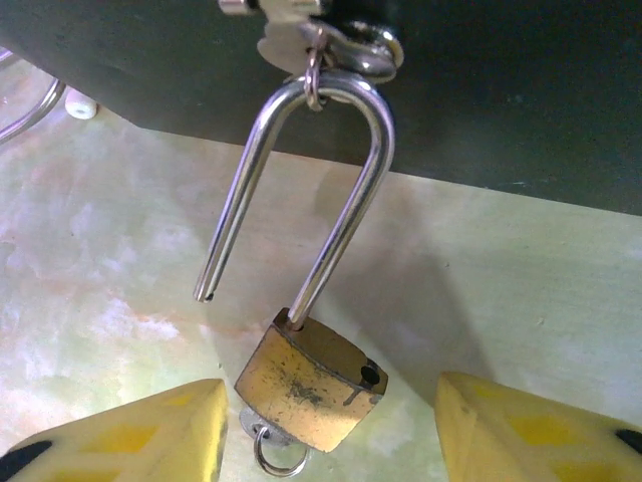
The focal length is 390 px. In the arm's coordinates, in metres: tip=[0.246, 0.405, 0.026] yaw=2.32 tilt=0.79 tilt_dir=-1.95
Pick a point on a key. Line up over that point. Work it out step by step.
Key: pixel (259, 431)
Where the gripper would land: (331, 394)
Gap right in the image: about -0.027 m
Gap up in the image: about -0.012 m
Image right, in the arm's axes = (cos(yaw), sin(yaw)) = (cos(2.32), sin(2.32)) = (-0.681, 0.732)
Image up, in the arm's axes = (-sin(yaw), cos(yaw)) = (-0.732, -0.681)
Move = gap right * image right + gap up * image up = -0.027 * (-0.681, 0.732) + (-0.012) * (-0.732, -0.681) = (0.027, -0.012) m
New position = tip + move = (0.246, 0.405) + (0.027, -0.012) = (0.273, 0.393) m
Distance to move = sqrt(0.027^2 + (-0.012)^2) = 0.030 m
Lined up to begin with (within 0.02 m)? 0.030 >= 0.02, so no
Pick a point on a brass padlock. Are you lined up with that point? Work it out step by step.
Brass padlock: pixel (310, 387)
Where the gripper would land: (331, 394)
Gap right in the image: about 0.000 m
Gap up in the image: about 0.003 m
Image right, in the arm's axes = (cos(yaw), sin(yaw)) = (cos(2.32), sin(2.32)) = (-0.681, 0.732)
Image up, in the arm's axes = (-sin(yaw), cos(yaw)) = (-0.732, -0.681)
Move = gap right * image right + gap up * image up = 0.000 * (-0.681, 0.732) + 0.003 * (-0.732, -0.681) = (-0.002, -0.002) m
New position = tip + move = (0.246, 0.405) + (-0.002, -0.002) = (0.244, 0.403) m
Distance to move = sqrt((-0.002)^2 + (-0.002)^2) = 0.003 m
Lined up (within 0.02 m)? 0.003 < 0.02, so yes
